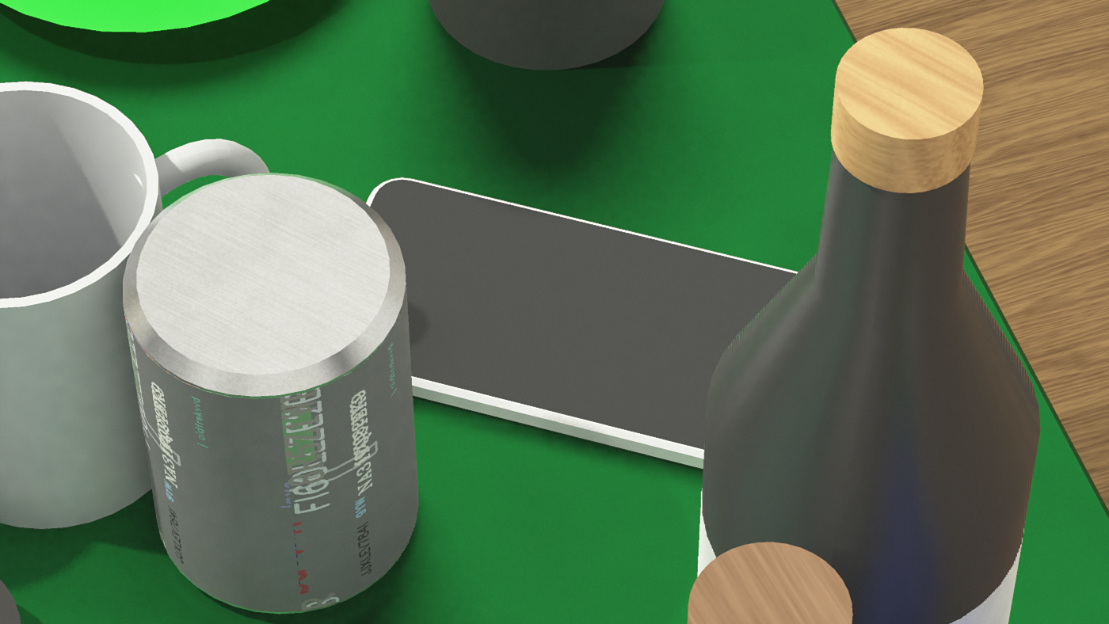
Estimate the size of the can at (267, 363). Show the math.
True size ≈ 12.6 cm
Opposite edges: (257, 173), (282, 613)
Size in pixels = √((282 − 257)² + (613 − 173)²) = 441 px
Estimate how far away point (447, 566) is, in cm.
104.7
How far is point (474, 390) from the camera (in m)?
1.074
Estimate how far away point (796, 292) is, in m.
0.817
